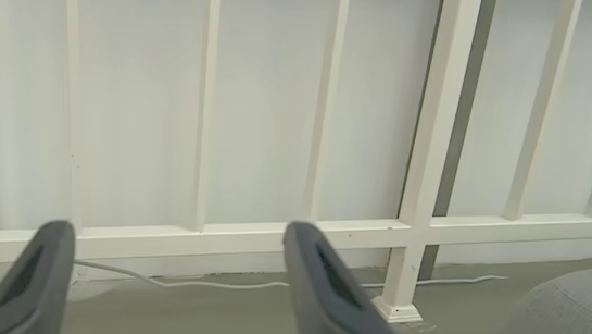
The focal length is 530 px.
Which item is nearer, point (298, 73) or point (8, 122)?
point (8, 122)

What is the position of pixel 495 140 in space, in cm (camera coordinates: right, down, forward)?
(39.6, -4.9, 122.1)

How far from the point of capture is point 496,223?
103.1 centimetres

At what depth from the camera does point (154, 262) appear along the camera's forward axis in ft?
3.31

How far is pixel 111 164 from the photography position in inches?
38.57

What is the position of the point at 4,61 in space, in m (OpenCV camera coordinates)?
(-0.448, -0.171, 0.768)

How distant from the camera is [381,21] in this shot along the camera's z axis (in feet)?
3.62

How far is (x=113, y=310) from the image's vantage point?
891 millimetres

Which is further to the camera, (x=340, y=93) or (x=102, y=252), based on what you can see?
(x=340, y=93)

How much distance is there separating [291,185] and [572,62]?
565mm

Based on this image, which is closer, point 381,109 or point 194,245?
point 194,245

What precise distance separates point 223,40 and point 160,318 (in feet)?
1.70

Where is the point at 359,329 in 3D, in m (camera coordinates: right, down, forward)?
(0.010, 0.025, 0.086)

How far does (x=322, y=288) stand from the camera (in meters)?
0.09

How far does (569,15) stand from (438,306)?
1.751 ft

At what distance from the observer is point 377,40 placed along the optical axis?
3.652ft

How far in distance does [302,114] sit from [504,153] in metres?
0.44

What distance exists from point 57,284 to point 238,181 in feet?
3.32

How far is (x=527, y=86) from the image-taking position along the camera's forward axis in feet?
3.94

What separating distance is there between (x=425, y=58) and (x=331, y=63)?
0.39 meters

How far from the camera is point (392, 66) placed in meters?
1.14
